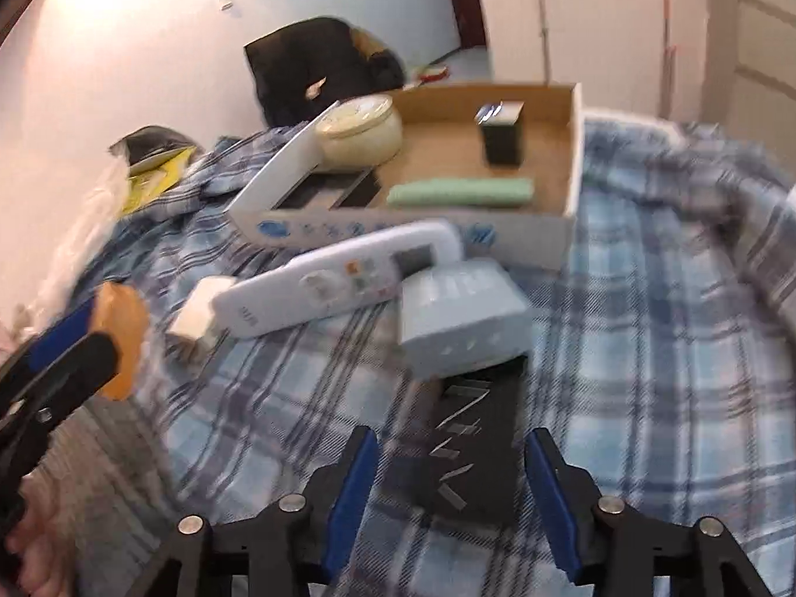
| the grey box seen at (466, 318) width | 5.0 cm |
| the grey box seen at (466, 318) camera distance | 13.0 cm |
| the plaid cloth observed depth | 13.7 cm |
